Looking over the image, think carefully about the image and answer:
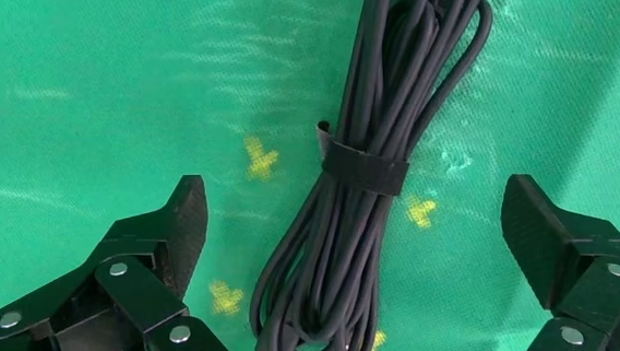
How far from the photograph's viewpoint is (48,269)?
20.0 centimetres

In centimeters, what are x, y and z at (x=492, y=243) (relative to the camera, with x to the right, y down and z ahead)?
(7.2, 2.7, 18.6)

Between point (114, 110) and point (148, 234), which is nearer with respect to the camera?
point (148, 234)

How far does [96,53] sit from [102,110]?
2.1 centimetres

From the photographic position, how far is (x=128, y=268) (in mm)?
107

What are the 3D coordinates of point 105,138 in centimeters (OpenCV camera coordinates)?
(-7.8, -1.4, 18.4)

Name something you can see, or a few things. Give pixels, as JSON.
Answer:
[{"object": "cable", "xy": [379, 129]}]

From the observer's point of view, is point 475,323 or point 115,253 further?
point 475,323

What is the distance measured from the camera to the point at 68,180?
0.621 feet

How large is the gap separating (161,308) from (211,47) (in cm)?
10.7

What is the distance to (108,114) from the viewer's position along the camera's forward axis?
18.1 centimetres

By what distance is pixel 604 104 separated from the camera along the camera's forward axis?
0.170 m

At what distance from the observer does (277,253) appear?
0.603 feet

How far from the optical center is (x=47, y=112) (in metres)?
0.182

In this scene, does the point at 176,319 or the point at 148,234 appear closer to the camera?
the point at 176,319

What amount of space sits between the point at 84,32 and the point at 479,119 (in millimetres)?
149

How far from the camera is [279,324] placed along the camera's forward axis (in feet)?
0.593

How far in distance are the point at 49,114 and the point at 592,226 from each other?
187mm
